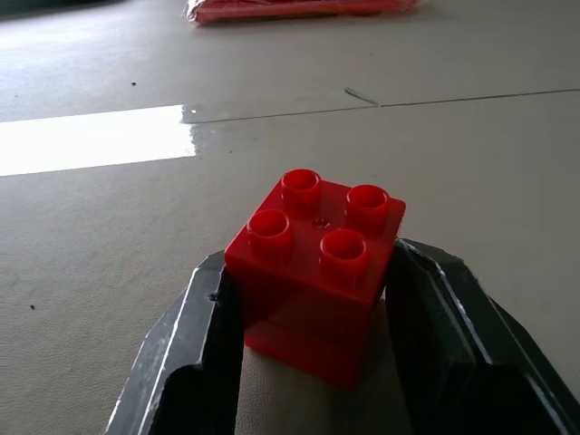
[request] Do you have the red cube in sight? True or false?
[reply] True
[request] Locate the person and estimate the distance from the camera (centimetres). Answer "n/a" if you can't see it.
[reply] n/a
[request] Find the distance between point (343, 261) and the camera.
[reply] Roughly 6.9 cm.
